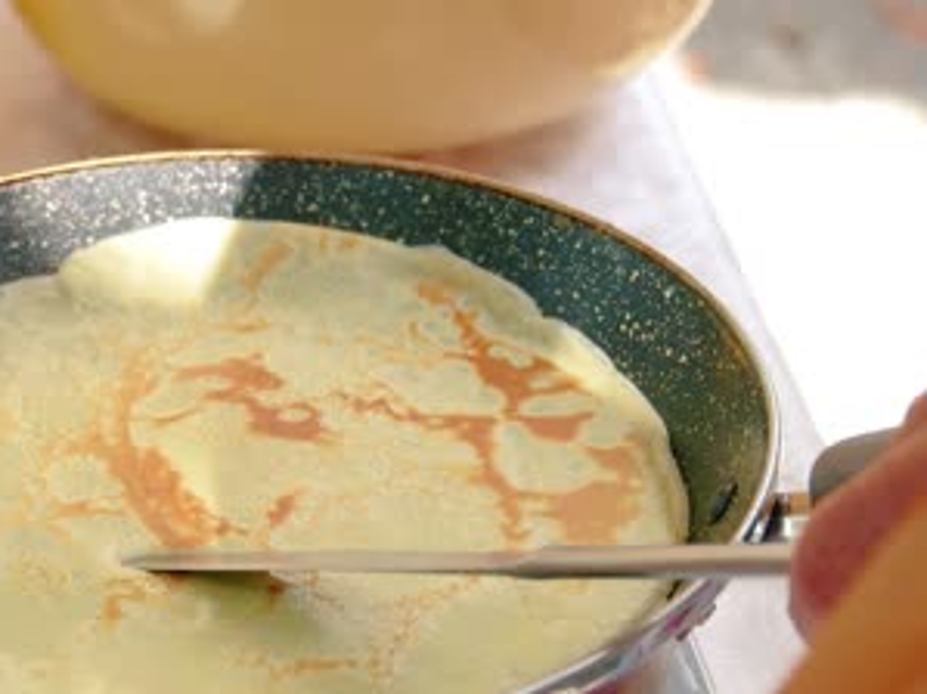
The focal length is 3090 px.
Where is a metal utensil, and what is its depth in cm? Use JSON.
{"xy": [503, 562], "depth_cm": 68.5}
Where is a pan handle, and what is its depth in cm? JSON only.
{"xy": [823, 484], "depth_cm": 68.4}
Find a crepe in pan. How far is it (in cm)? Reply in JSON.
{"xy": [203, 453], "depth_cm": 81.3}
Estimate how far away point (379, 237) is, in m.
0.881
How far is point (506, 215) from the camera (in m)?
0.863
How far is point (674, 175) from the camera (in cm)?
105.5
